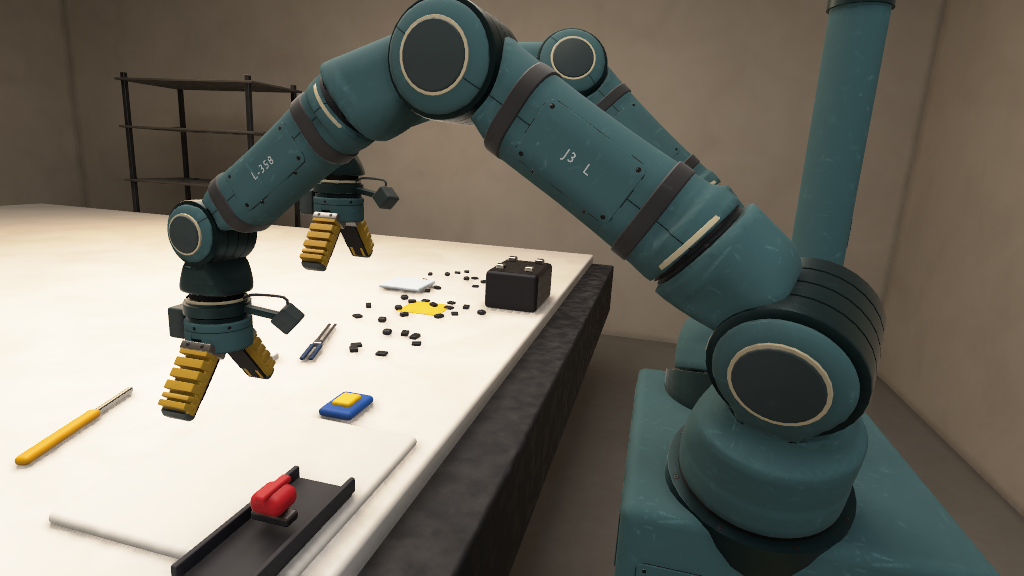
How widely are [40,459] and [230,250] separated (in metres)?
0.58

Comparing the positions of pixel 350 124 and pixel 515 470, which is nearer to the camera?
pixel 350 124

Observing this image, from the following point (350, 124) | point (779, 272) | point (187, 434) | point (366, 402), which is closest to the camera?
point (779, 272)

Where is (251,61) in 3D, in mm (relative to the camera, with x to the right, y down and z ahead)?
(-2070, -1800, 4461)

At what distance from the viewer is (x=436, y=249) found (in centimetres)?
300.5

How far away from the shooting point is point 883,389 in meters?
3.38

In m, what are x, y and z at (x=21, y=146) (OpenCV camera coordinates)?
(-4.038, -1.165, 4.621)

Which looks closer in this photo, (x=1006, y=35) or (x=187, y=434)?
(x=187, y=434)

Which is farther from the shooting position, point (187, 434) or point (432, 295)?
point (432, 295)

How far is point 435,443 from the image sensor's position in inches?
38.65

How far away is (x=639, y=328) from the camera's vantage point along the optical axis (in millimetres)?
4097

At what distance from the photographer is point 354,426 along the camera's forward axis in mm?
994

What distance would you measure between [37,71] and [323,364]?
525.1cm

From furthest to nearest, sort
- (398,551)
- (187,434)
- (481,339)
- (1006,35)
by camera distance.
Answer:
(1006,35) > (481,339) > (187,434) > (398,551)

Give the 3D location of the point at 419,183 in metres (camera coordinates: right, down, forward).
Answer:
(-0.710, -0.802, 4.306)

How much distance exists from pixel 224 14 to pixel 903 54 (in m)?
4.80

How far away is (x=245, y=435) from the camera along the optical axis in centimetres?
94.1

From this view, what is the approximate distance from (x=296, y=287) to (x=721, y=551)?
1.83 metres

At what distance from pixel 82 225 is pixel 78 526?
314.8 centimetres

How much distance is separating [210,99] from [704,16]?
386.2 cm

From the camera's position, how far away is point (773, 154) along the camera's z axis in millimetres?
3641

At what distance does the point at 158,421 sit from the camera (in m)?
1.00

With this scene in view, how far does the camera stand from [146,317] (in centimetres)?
158.9
